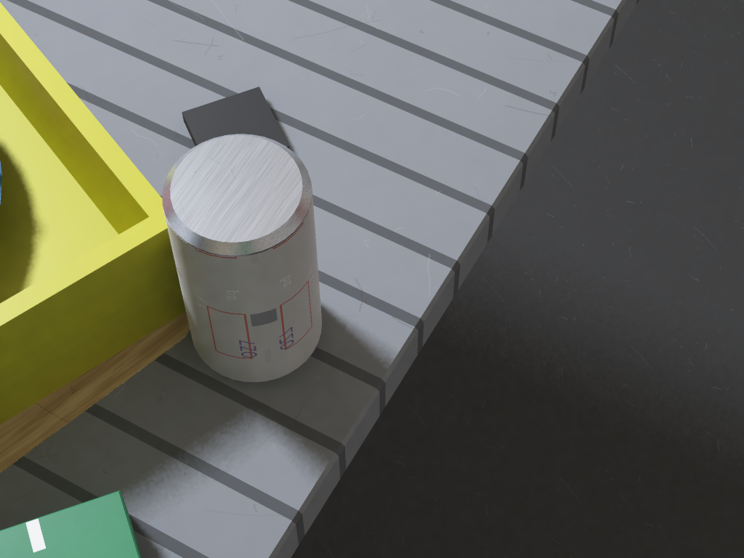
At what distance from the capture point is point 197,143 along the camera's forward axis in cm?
79.5

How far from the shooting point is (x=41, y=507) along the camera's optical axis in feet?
2.259

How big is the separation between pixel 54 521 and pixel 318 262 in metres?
0.196

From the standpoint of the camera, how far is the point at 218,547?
67.7 centimetres

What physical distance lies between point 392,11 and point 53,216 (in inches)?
9.25

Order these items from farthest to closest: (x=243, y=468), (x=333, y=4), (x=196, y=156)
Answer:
1. (x=333, y=4)
2. (x=243, y=468)
3. (x=196, y=156)

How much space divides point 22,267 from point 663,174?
1260 millimetres

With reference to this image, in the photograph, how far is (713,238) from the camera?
1825 millimetres

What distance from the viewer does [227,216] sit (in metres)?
0.629

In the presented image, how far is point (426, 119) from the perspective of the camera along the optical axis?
0.813m

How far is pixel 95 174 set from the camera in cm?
73.7

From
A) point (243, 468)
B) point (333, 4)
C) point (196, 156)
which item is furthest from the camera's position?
point (333, 4)

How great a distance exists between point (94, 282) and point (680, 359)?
117.0 centimetres

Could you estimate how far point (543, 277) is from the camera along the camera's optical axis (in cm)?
179.6

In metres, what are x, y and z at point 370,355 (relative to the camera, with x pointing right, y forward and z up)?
(-0.001, 0.731, -0.038)

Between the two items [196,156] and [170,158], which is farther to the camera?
[170,158]

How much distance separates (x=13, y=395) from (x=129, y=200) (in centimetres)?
10.9

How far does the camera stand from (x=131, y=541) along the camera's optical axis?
2.133 feet

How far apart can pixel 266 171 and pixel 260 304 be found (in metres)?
0.061

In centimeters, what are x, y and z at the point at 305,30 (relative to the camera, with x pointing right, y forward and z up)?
(-3.9, 84.9, 14.5)

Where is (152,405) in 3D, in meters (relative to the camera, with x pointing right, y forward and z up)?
(-0.108, 0.717, -0.062)

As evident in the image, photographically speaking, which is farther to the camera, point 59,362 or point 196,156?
point 59,362
